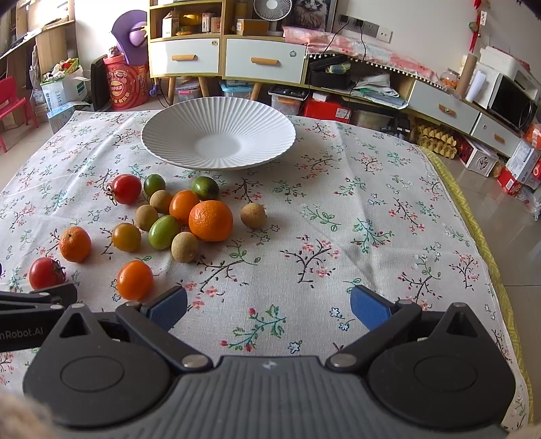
**Question:** From where this photo was taken, how far away is the red tomato at (126, 185)? No need to be exact.
**Answer:** 248 mm.

**Question:** Of the mandarin at (211, 218) and the orange oval tomato at (134, 278), which sits deeper in the scene?
**Answer:** The mandarin.

**Question:** Not the length, the width: how wide is the mandarin at (211, 218)? No need to be exact.
**Answer:** 40 mm.

